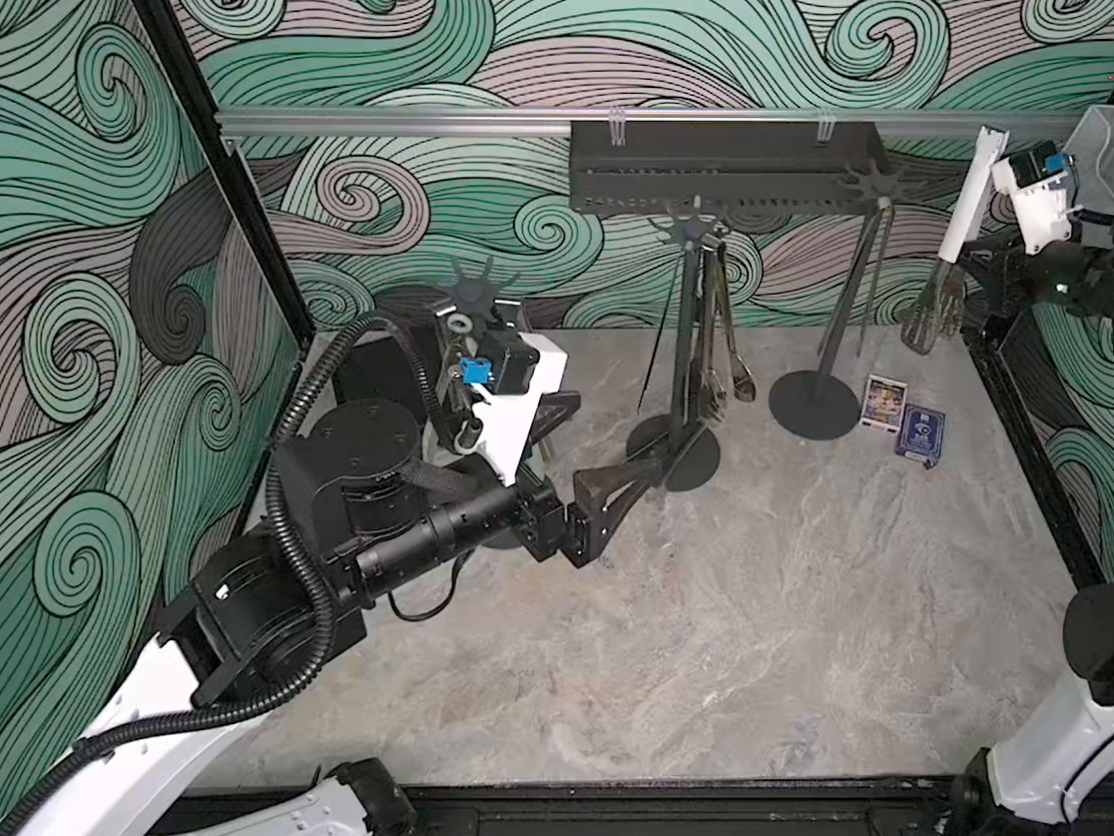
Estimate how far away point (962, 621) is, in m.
0.916
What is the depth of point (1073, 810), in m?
0.615
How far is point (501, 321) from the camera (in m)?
0.720
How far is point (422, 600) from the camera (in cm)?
93.2
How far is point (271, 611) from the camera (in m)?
0.383
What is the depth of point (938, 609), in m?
0.922
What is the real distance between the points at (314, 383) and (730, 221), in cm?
86.1
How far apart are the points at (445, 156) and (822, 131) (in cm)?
52.3
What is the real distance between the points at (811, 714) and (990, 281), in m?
0.519
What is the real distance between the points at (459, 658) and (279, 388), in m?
0.588
